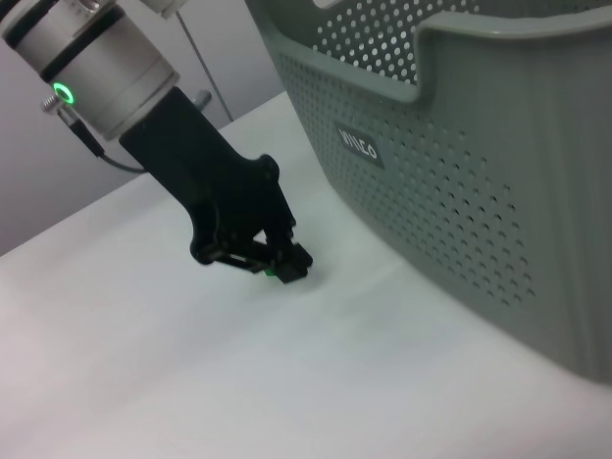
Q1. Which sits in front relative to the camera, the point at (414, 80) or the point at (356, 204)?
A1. The point at (356, 204).

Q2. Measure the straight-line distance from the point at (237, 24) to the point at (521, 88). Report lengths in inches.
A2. 24.8 in.

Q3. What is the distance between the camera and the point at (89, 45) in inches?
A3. 12.1 in.

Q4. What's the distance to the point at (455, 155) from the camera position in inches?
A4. 10.0 in.

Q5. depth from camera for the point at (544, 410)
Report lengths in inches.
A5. 11.4 in.

